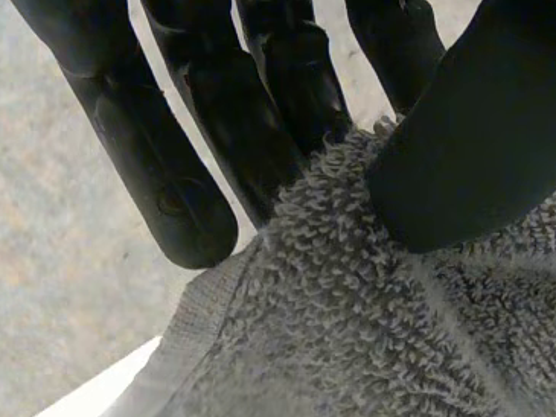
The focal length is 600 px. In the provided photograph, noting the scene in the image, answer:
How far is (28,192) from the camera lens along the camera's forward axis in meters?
0.644

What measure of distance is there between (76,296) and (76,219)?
0.084m

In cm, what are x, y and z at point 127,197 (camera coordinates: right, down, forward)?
(-16.0, -1.1, 67.6)

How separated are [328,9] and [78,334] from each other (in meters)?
0.464

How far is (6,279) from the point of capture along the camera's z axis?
2.138ft

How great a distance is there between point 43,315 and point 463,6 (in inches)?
24.68

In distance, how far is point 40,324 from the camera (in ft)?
2.196

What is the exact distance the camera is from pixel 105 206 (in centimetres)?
67.1

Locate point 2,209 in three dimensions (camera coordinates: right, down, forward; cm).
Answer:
(-27.2, 0.2, 63.9)

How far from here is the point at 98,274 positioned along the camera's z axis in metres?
0.680

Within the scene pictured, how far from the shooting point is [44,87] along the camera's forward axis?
63.4 centimetres

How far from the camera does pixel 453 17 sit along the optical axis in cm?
76.9

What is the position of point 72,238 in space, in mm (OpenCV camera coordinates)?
(-215, 33, 665)

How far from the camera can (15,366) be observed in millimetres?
669

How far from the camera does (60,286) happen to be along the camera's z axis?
670 mm
